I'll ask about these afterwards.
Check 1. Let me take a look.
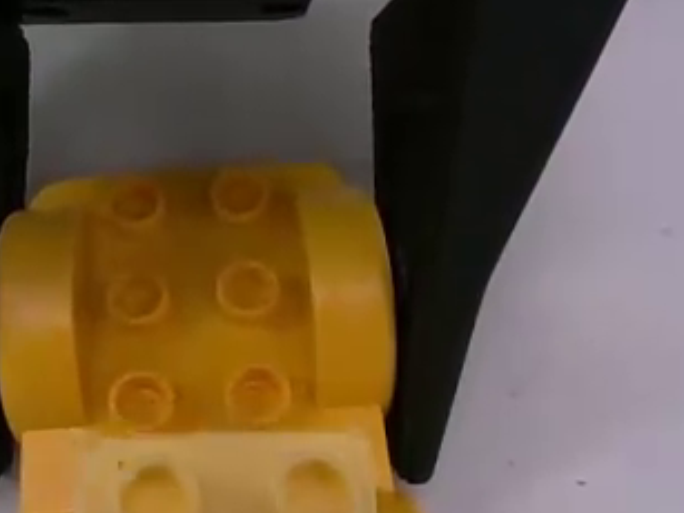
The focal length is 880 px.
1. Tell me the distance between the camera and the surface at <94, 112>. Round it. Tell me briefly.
Roughly 7 inches from the viewpoint.
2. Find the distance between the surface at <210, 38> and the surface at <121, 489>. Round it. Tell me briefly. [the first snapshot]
They're about 5 inches apart.
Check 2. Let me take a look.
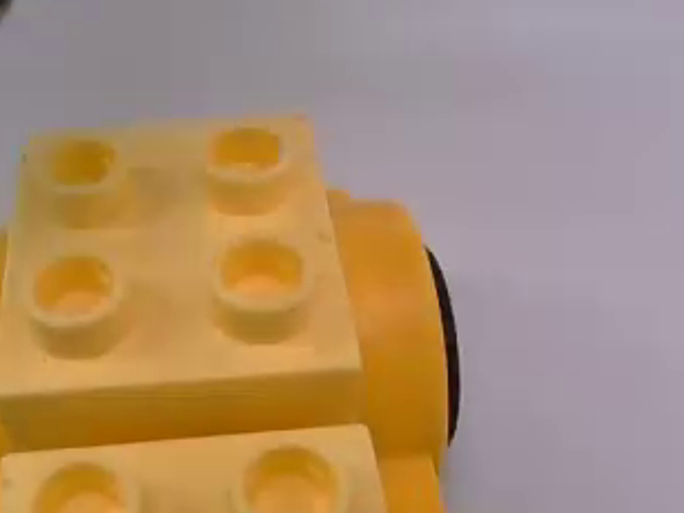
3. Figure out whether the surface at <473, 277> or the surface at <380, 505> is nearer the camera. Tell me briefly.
The surface at <380, 505> sits closer.
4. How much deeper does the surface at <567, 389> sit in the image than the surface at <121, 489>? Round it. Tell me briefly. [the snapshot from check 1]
It's 3 inches deeper.
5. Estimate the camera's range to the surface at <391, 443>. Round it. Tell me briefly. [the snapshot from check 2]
The surface at <391, 443> sits about 3 inches away.
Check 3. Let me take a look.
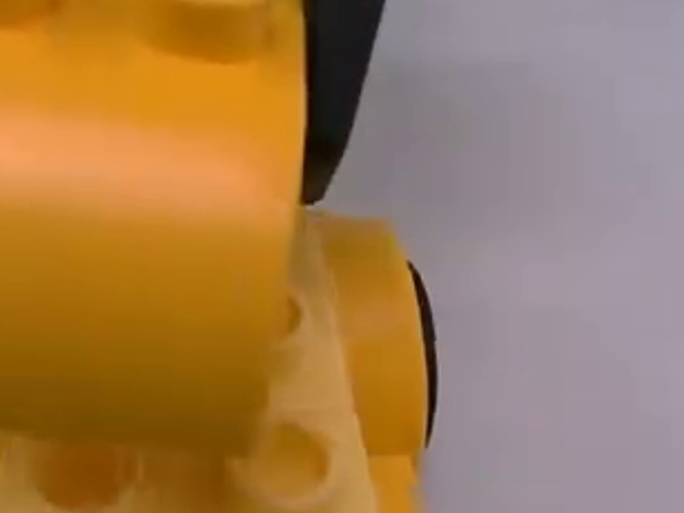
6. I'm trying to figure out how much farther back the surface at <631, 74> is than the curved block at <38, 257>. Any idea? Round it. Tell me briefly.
The gap is 6 inches.
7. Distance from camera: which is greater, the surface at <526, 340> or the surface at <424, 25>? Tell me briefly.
The surface at <424, 25> is more distant.
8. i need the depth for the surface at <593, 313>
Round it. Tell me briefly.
I'd say 6 inches.
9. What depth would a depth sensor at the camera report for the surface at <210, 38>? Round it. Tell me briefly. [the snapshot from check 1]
Depth: 7 inches.
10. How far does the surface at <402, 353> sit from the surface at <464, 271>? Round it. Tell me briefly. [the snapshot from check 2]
About 2 inches, straight-line.
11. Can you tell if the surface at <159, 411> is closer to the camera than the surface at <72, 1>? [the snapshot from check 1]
yes
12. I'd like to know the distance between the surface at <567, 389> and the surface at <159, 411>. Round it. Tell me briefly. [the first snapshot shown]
Roughly 3 inches.
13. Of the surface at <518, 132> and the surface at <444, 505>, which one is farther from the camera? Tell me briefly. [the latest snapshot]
The surface at <518, 132>.
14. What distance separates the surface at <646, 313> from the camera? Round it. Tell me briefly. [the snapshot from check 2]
It's about 5 inches away.
